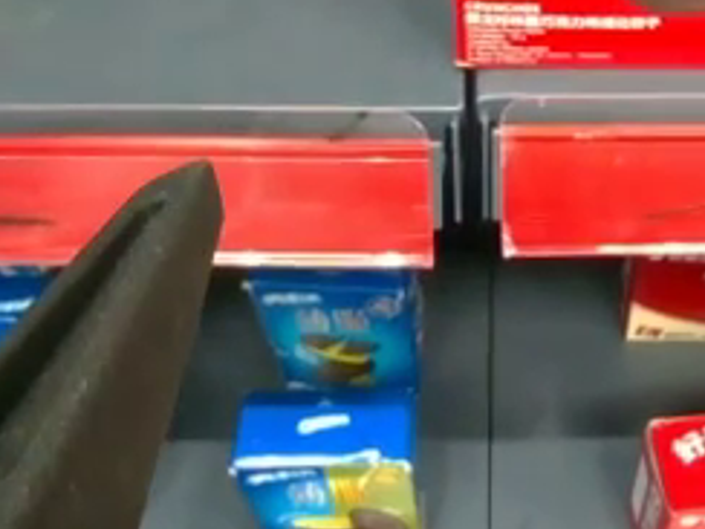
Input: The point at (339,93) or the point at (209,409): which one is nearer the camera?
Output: The point at (339,93)
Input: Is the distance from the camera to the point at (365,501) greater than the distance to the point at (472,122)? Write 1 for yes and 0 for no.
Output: 1
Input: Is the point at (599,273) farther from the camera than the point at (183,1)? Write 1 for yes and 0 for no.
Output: 1
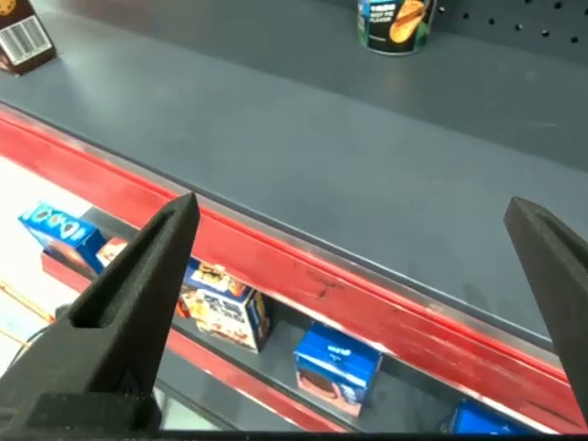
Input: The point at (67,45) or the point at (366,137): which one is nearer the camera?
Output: The point at (366,137)
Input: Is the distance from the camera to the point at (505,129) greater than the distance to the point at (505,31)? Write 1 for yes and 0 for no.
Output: 0
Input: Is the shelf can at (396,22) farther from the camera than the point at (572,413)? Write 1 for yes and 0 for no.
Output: 1
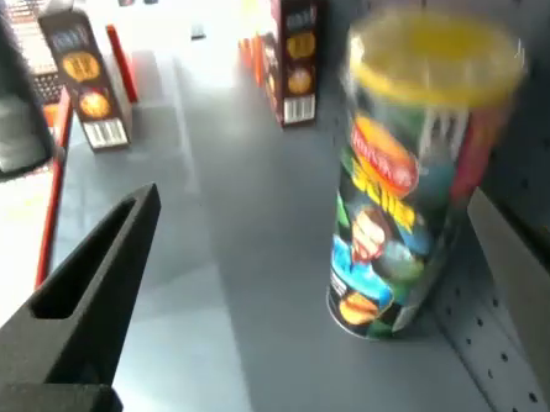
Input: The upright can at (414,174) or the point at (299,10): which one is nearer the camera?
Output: The upright can at (414,174)
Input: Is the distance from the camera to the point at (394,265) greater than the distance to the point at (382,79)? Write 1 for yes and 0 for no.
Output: 1
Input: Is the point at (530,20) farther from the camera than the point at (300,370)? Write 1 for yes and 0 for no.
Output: 0
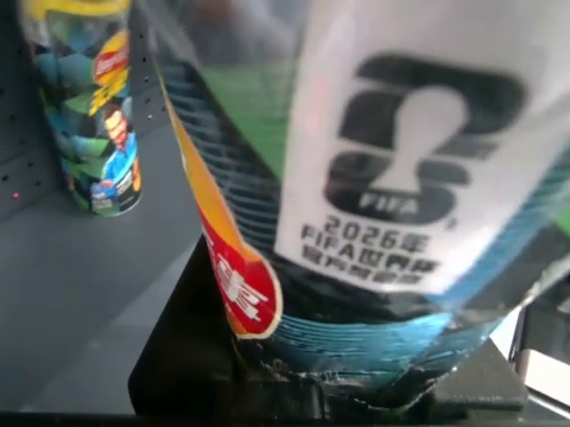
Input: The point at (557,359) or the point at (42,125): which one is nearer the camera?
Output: The point at (42,125)
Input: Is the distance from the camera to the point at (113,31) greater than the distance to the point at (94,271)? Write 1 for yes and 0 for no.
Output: 0
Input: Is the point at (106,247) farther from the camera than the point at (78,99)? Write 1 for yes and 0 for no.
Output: 1
